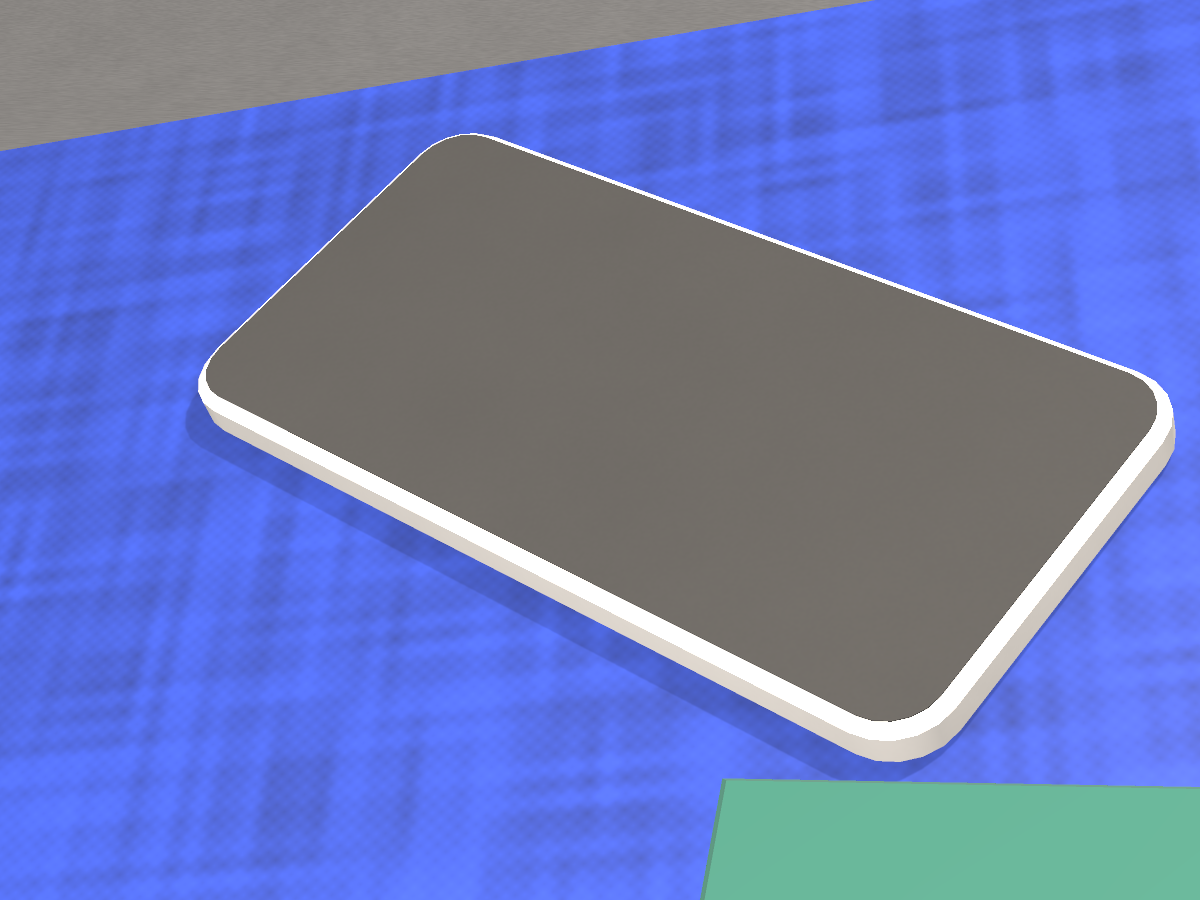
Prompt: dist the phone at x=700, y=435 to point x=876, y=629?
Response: About 0.048 meters, straight-line.

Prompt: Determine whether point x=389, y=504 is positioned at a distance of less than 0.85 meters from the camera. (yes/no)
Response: Yes.

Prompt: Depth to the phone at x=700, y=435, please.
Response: It's roughly 0.360 meters from the lens.

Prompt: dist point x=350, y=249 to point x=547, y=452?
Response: That's roughly 0.067 meters.

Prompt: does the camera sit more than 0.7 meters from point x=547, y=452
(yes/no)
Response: No.

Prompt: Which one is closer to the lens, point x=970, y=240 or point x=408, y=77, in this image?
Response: The closer one is point x=970, y=240.

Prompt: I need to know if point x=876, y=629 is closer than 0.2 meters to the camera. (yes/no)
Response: No.

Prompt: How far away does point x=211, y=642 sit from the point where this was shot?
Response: 0.368 meters or so.

